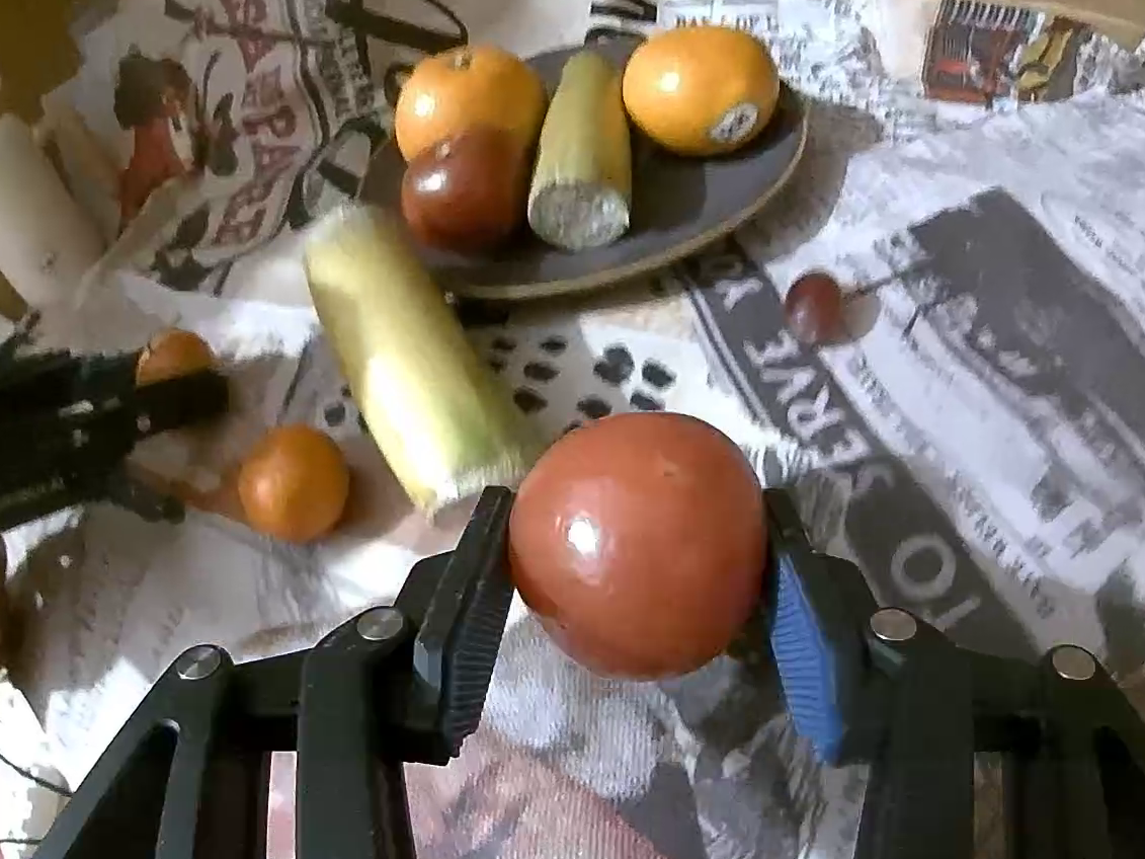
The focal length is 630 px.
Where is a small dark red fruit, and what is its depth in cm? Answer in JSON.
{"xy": [813, 307], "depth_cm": 17.9}
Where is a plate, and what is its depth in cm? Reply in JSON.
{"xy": [684, 202], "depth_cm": 22.9}
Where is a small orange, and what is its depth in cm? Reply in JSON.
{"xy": [465, 87], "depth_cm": 22.5}
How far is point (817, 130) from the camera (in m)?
0.263
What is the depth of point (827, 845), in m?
0.089
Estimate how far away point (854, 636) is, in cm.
7.4
